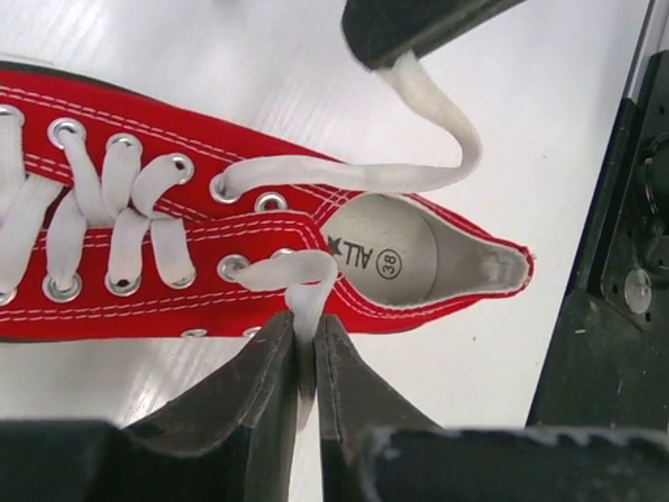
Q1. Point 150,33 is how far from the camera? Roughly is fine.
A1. 22 cm

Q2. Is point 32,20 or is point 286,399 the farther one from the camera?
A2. Point 32,20

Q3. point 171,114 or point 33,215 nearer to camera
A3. Point 33,215

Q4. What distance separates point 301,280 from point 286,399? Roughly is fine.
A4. 5 cm

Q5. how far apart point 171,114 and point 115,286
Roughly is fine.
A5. 6 cm

